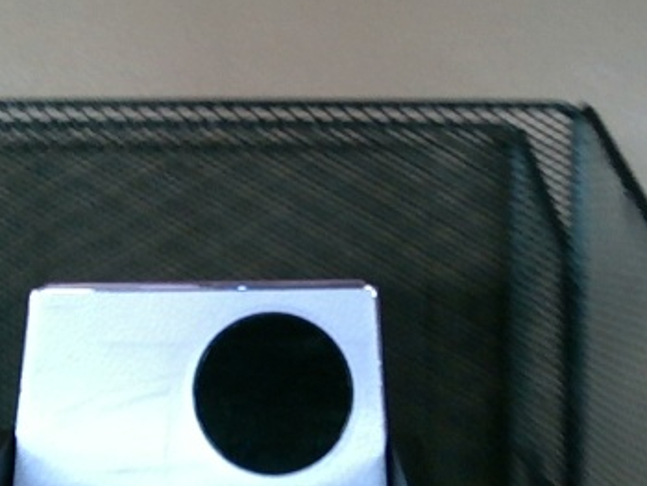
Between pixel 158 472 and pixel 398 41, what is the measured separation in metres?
0.214

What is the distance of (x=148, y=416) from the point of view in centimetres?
14.2

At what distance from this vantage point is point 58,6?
283 mm

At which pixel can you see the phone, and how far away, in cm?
(113, 438), 14.0 cm

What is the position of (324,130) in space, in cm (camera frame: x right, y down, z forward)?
(0.0, -4.7, 29.4)

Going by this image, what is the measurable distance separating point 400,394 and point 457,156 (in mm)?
101

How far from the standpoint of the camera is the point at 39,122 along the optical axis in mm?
275

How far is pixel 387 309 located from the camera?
0.301m

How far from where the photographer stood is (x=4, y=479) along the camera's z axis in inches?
5.49

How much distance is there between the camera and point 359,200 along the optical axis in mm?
297

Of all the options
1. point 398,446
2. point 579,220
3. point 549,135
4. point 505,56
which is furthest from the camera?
point 505,56

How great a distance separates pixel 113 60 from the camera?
0.286 metres

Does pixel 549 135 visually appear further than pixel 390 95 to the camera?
No

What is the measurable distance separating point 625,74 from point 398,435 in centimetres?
22.1

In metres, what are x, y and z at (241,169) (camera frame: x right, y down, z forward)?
(-0.034, -0.030, 0.291)

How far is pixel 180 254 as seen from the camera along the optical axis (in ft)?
0.954

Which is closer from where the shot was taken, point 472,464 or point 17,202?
point 17,202

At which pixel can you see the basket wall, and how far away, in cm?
[215,180], 29.0 cm
